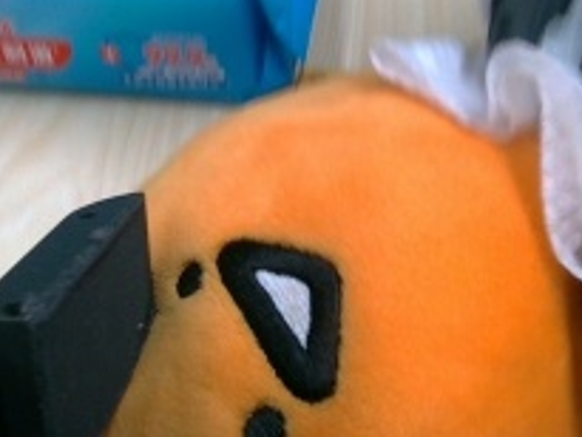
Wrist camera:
[INFO] true distance the orange plush toy located at (398, 276) to the point at (526, 310): 2.2 centimetres
[INFO] depth order the point at (557, 356) vs the point at (151, 126) - farther: the point at (151, 126)
[INFO] camera-nearest of the point at (271, 7) and the orange plush toy located at (398, 276): the orange plush toy located at (398, 276)
[INFO] camera-to-point at (526, 310) distance: 10.3 centimetres
[INFO] deeper of the point at (151, 157) and the point at (532, 114): the point at (151, 157)
[INFO] the point at (291, 219) observed depth: 11.0 centimetres
